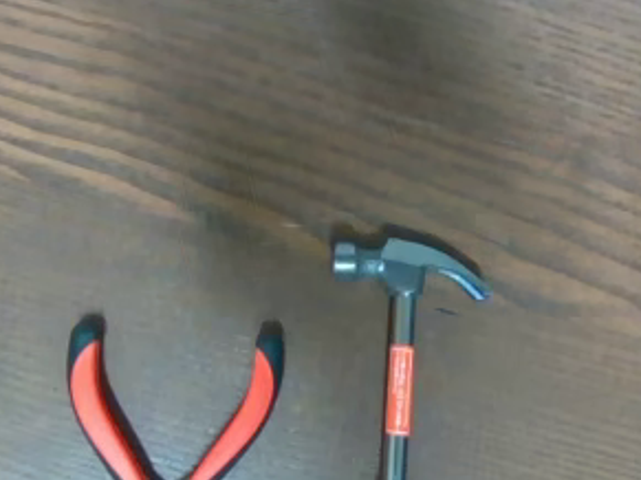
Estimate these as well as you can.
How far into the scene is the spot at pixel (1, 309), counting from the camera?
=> Depth: 288 mm.
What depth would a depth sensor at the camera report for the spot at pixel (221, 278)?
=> Around 299 mm.
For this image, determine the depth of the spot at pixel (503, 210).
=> Around 316 mm.
